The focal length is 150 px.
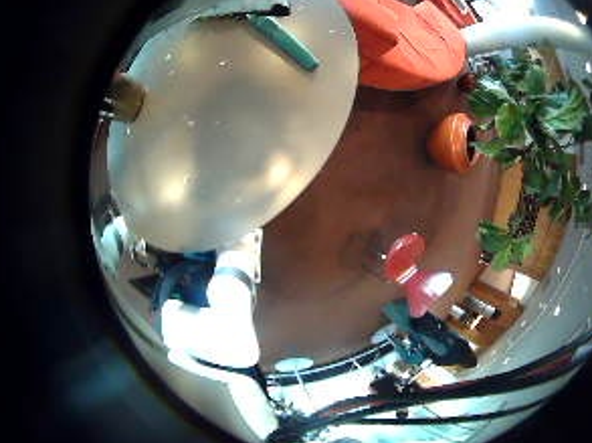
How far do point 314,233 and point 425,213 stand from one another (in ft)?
4.668

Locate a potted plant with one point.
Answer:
(550, 138)

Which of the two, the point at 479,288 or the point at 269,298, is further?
the point at 479,288

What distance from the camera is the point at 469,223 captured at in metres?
1.767

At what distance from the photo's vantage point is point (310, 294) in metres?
1.518

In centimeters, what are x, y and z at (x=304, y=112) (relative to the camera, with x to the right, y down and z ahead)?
(-0.1, -24.1, 29.7)

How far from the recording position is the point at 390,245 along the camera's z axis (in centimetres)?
148.0

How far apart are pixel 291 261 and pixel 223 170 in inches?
44.03

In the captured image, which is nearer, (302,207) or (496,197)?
(302,207)

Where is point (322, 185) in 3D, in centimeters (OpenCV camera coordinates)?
(19.1, -27.5, 114.1)

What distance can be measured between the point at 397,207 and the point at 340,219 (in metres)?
0.651

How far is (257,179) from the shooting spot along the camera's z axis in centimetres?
34.4

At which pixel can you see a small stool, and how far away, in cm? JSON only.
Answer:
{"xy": [405, 255], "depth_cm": 101.5}

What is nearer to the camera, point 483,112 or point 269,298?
point 483,112

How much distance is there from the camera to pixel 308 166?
0.345 m

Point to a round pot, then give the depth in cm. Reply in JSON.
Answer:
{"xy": [453, 142], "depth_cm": 67.4}

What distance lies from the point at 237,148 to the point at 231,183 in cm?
7.4

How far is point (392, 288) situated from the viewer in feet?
5.813

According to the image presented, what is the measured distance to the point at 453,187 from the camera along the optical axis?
4.409ft

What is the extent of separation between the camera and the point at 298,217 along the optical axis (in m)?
1.215
